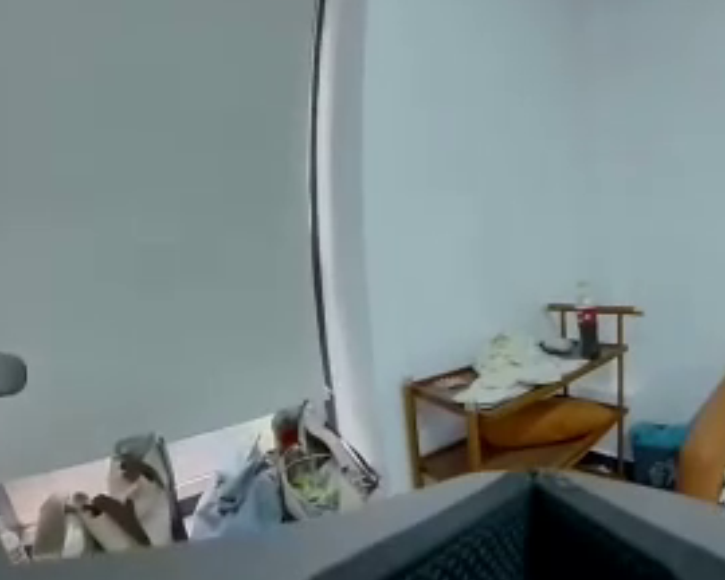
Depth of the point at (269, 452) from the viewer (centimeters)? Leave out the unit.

94.7

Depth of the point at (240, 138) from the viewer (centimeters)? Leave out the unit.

99.9

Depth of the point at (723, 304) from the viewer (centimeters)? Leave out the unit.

104.4

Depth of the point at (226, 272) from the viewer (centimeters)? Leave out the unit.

101.6

